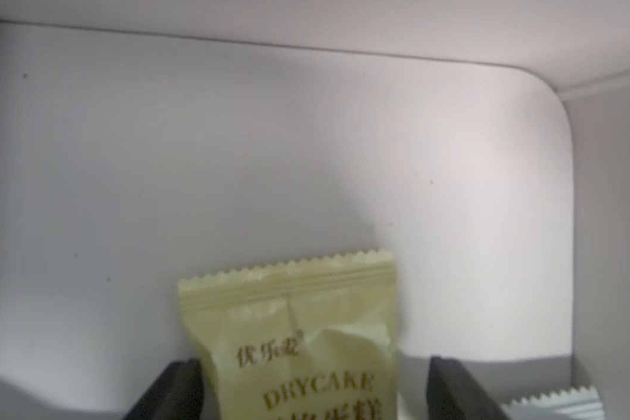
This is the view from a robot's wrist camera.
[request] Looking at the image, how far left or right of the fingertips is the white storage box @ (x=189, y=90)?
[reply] Looks like 0.032 metres left.
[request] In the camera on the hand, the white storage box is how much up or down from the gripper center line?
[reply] 0.055 metres up relative to the gripper axis.
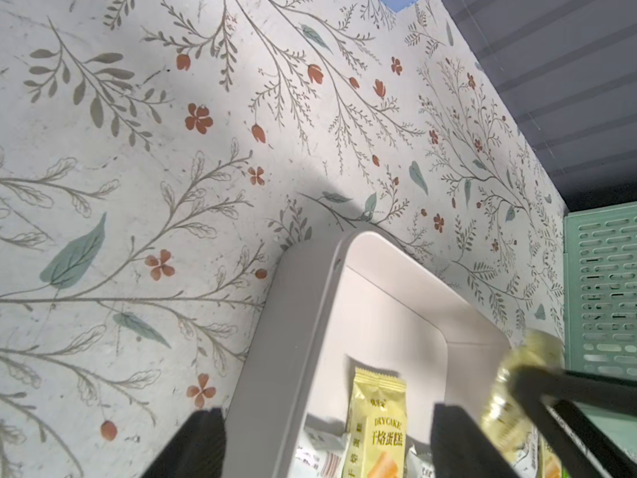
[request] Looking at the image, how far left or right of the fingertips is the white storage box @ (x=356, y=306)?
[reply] Looks like 0.024 metres right.
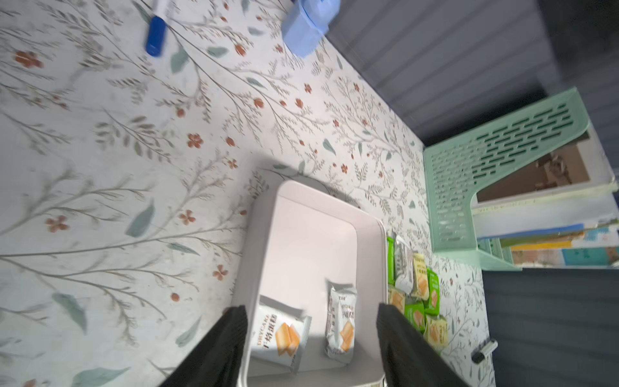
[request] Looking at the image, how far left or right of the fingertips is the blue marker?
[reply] Looks like 0.159 metres left.
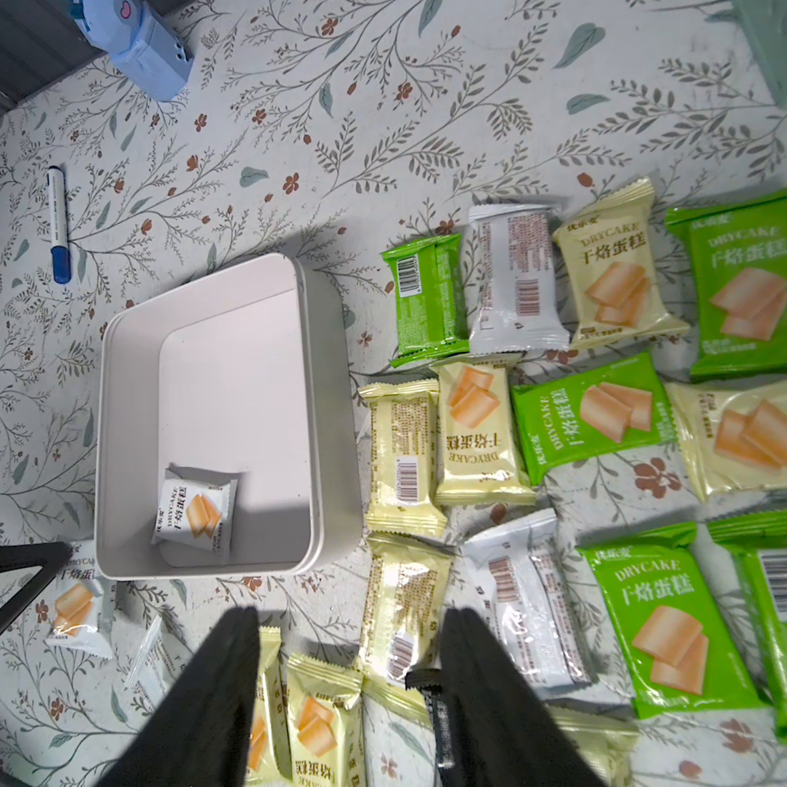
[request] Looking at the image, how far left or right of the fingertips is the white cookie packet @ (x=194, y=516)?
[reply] Looks like 0.122 metres left.
